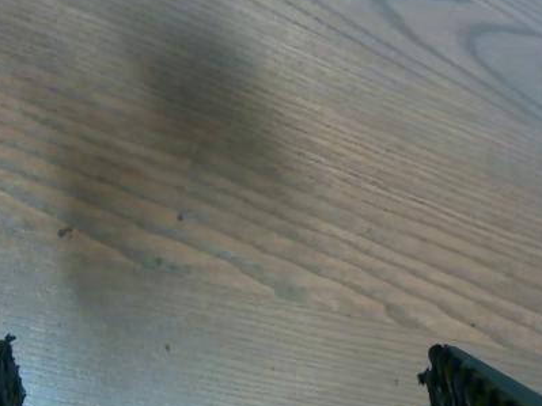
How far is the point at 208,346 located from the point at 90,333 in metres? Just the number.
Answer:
0.065
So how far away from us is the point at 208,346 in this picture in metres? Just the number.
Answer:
0.246
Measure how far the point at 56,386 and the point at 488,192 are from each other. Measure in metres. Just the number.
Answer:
0.330
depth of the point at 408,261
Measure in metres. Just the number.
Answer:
0.314
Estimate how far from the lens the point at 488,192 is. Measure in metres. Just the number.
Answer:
0.359
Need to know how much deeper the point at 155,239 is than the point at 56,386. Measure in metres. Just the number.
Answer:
0.036
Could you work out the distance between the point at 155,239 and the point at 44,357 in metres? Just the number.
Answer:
0.083
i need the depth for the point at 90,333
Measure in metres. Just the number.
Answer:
0.223
